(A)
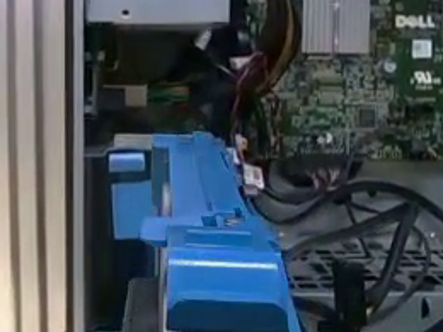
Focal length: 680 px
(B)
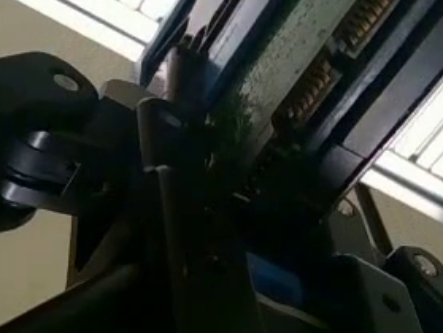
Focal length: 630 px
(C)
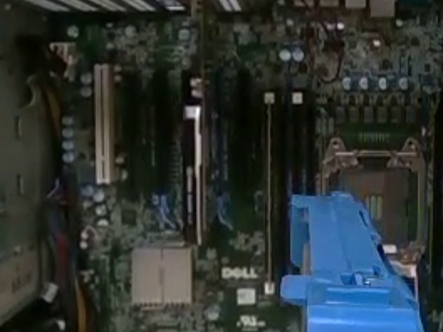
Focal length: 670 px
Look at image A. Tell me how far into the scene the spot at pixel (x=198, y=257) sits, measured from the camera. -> 11.7 cm
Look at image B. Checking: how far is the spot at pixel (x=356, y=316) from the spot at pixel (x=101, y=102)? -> 6.1 cm
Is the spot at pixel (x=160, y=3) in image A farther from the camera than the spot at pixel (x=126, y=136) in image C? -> No
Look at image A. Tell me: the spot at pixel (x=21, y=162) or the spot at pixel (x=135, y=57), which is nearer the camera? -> The spot at pixel (x=135, y=57)
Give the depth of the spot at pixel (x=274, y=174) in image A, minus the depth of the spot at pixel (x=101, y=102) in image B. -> 35.3 cm
